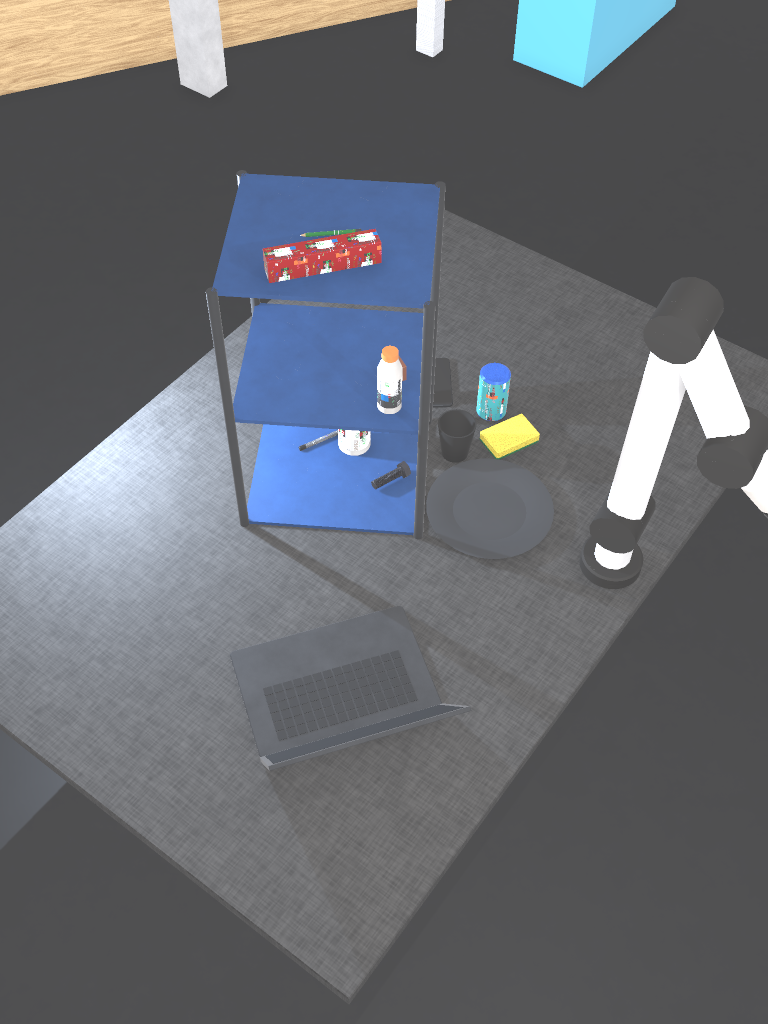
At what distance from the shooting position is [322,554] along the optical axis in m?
2.38

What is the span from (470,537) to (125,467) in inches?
29.47

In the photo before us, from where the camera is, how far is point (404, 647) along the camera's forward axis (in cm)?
223.0

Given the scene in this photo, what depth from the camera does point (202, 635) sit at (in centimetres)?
225.8

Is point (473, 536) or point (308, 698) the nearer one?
point (308, 698)

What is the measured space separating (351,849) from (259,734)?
0.27 m

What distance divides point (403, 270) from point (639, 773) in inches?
59.23

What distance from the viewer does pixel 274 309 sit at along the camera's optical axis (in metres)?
2.35

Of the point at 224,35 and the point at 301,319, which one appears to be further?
the point at 224,35

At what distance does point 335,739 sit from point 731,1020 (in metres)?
1.20

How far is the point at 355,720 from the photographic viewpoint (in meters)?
2.14

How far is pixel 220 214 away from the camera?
418.4cm

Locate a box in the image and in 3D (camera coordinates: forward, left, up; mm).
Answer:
(322,255), at (1928, 100, 418)

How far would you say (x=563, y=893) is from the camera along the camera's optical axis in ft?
8.85

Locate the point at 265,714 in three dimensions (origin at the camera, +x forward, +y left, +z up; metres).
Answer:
(2.142, 0.215, -0.367)

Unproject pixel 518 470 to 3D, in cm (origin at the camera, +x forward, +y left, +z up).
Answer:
(249.7, -28.4, 8.8)

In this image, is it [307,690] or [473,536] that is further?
[473,536]

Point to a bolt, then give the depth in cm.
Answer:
(392, 475), 246.4 cm

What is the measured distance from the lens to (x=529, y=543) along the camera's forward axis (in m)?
2.38
